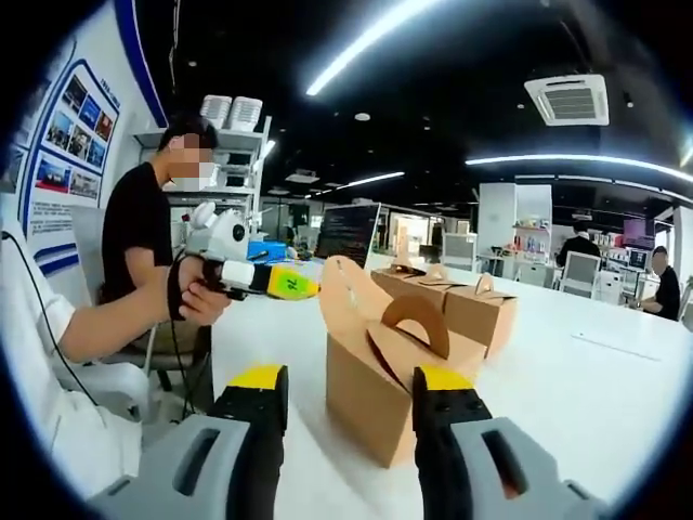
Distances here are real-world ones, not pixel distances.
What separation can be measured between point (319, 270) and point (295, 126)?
355.8 centimetres

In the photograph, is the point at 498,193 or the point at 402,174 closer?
the point at 498,193

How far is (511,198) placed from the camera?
402.6 cm

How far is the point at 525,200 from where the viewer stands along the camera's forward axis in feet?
10.29

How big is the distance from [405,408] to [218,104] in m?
2.61

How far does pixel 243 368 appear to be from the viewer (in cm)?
23.0

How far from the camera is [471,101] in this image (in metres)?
2.03

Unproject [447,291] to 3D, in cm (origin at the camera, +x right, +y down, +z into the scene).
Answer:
(15.6, 4.9, 34.0)

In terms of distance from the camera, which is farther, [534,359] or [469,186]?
[469,186]

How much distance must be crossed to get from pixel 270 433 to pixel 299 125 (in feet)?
13.53

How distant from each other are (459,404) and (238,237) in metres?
0.29

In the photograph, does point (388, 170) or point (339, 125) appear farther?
point (388, 170)

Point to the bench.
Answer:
(606,379)

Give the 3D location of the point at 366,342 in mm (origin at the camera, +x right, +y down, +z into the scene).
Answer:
(12, 59, 157)

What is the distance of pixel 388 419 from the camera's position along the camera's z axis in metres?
0.12

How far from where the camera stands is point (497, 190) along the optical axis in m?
4.32

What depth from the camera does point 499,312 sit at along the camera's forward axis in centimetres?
26.2

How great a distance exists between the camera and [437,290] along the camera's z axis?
0.35 meters
